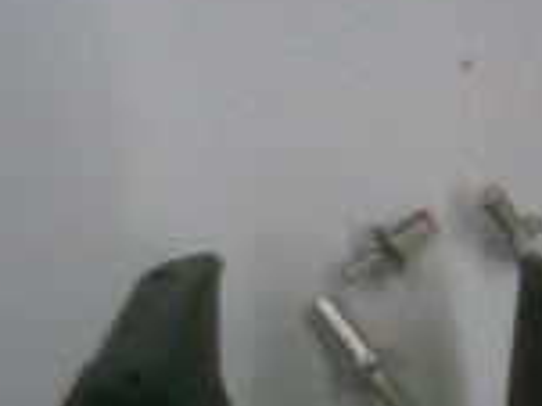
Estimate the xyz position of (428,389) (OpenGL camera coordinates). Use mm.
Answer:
(25, -29, -119)

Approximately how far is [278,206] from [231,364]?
0.026 metres

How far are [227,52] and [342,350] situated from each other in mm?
51

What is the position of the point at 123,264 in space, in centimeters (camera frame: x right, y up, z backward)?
(-2.3, -1.0, -12.1)

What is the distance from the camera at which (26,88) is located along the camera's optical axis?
0.126 metres

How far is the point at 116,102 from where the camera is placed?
0.126 meters

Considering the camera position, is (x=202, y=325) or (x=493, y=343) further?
(x=493, y=343)

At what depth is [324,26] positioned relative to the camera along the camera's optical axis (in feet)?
0.428

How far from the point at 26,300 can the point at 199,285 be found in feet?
0.137

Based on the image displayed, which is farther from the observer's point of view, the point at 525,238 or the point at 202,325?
the point at 525,238

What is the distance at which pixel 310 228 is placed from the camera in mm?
123

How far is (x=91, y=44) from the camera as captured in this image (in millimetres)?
128

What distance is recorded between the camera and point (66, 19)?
12.8 cm

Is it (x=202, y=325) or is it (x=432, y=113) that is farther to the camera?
(x=432, y=113)

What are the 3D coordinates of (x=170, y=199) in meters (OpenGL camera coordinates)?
(-0.016, 0.000, -0.123)

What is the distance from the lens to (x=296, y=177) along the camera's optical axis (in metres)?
0.125

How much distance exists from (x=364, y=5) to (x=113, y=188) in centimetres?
5.1

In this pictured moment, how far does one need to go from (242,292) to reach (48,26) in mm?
53

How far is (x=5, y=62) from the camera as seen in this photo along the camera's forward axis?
0.127m

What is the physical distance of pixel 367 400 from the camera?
11.8 cm
